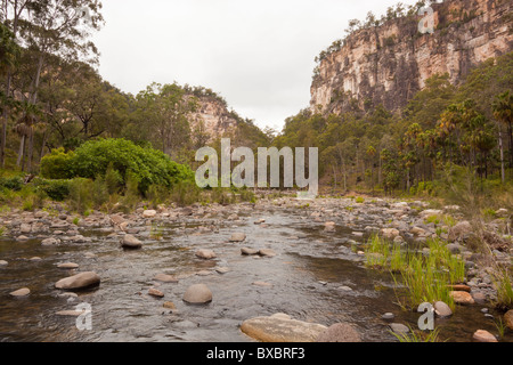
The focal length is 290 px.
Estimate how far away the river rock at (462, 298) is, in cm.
398.8
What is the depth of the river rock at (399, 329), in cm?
320.1
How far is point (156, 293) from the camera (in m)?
4.117
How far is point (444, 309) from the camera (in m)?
3.588
